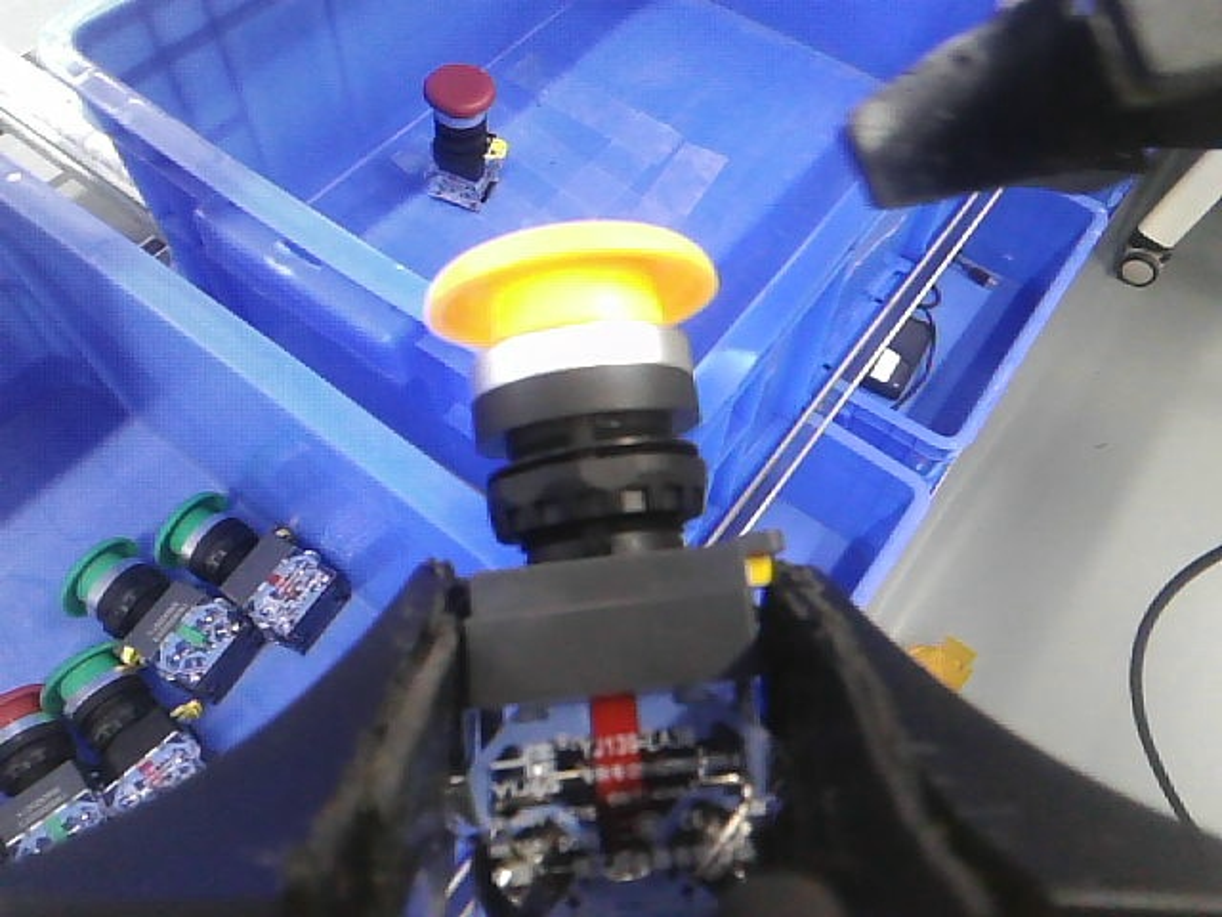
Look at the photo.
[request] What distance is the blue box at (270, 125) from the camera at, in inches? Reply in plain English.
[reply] From where the picture was taken, the blue box at (270, 125) is about 19 inches away.
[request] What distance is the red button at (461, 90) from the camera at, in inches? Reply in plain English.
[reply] From where the picture was taken, the red button at (461, 90) is about 21 inches away.
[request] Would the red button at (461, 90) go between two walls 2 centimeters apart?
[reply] Nope.
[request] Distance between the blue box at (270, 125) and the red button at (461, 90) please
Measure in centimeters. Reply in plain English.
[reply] The distance of the blue box at (270, 125) from the red button at (461, 90) is about 11 centimeters.
